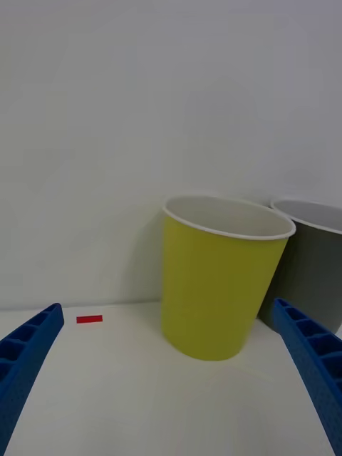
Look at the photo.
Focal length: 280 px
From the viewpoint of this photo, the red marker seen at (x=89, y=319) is 50.3 cm away.
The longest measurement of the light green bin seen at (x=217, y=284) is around 27.8 cm.
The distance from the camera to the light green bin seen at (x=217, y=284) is 38.6 cm.
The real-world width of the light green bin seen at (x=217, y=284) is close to 16.7 cm.
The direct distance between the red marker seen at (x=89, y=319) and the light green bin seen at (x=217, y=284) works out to 25.6 cm.
